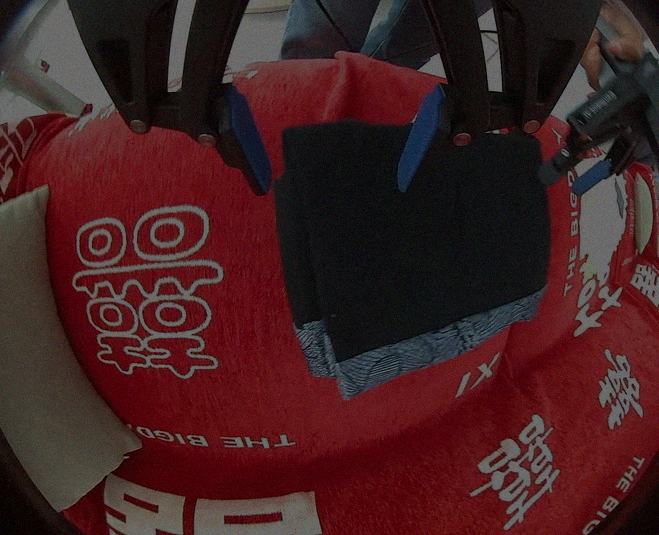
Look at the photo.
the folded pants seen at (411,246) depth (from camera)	18.8 centimetres
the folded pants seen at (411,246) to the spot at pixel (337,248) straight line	5.8 centimetres
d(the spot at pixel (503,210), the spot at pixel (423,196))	10.2 centimetres
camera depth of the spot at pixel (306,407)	27.5 centimetres
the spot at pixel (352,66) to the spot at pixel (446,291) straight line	26.2 centimetres
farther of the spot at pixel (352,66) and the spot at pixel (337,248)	the spot at pixel (352,66)
